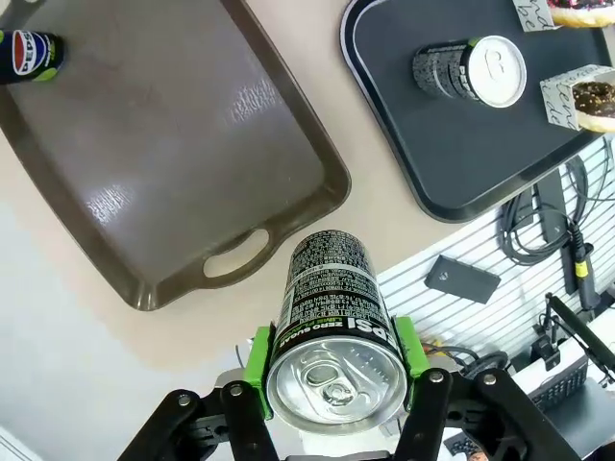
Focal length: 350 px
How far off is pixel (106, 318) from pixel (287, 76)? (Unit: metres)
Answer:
0.378
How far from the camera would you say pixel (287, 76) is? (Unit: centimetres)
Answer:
28.6
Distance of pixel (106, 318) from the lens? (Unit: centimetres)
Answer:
40.7
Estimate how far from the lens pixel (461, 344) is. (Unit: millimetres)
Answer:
665
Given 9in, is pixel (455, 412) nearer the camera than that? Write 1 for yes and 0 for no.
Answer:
1
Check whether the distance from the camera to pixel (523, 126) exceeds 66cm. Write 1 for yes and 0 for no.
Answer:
0
